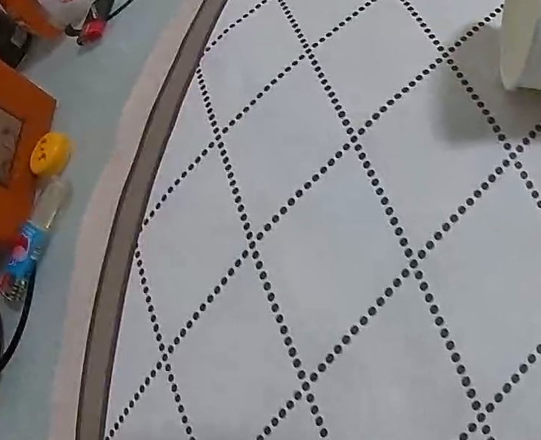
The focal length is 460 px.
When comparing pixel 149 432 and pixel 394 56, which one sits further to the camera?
pixel 394 56

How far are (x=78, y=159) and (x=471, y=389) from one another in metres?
0.260

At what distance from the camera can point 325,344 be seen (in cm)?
17.2

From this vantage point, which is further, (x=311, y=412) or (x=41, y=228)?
(x=41, y=228)

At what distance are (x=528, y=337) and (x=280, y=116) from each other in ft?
0.493

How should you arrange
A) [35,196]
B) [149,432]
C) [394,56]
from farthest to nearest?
[35,196], [394,56], [149,432]

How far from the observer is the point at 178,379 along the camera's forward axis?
192 millimetres

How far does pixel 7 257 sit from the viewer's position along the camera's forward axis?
267 mm

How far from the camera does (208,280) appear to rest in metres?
0.203

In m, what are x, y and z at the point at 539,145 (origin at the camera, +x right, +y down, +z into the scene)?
(0.111, -0.038, 0.170)

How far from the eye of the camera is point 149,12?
313mm

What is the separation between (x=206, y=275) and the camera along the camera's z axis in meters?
0.204

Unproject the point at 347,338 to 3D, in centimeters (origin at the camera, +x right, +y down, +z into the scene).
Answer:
(3.0, 4.6, 17.0)

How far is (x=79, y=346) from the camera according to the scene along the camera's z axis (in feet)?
0.730

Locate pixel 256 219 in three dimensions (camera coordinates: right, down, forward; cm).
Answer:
(-0.6, 0.0, 20.4)

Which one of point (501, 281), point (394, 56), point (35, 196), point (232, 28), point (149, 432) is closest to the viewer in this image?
point (501, 281)

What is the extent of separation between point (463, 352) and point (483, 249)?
41mm

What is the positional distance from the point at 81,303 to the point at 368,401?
0.528ft

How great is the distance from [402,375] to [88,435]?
16.1 centimetres

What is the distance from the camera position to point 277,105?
0.736 ft

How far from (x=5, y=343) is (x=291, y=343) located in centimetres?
20.3

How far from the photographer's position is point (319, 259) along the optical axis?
0.611 feet

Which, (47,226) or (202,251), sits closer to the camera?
(202,251)
